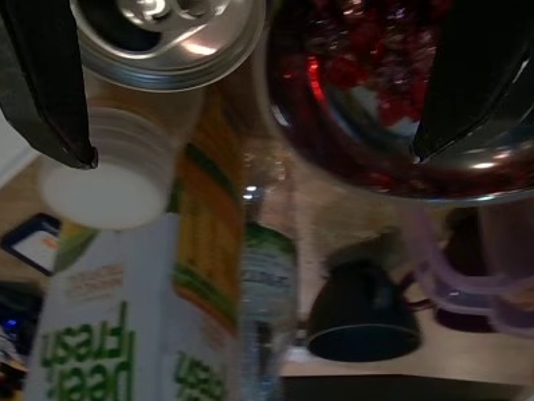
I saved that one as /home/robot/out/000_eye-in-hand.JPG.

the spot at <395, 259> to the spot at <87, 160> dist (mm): 416
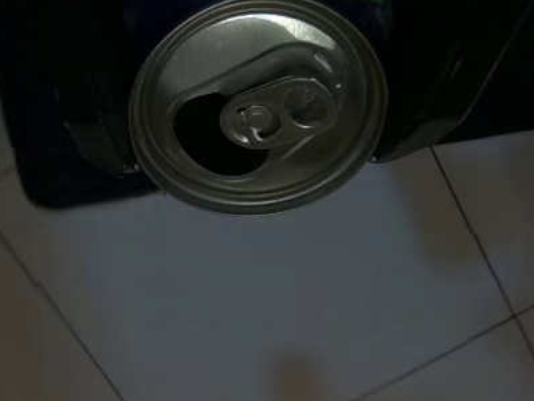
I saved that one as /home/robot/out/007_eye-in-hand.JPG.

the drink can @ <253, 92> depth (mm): 80
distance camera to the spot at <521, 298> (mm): 856
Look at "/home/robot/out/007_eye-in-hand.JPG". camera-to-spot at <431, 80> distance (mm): 79
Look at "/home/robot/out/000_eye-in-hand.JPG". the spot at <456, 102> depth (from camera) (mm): 95
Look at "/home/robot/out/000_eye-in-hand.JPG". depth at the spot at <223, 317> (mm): 245
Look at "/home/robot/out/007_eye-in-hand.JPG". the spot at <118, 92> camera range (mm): 79
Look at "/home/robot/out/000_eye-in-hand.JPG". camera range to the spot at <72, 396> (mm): 204
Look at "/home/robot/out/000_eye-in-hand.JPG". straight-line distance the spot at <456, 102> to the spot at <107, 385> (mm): 169
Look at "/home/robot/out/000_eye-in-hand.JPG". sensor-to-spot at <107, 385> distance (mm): 200
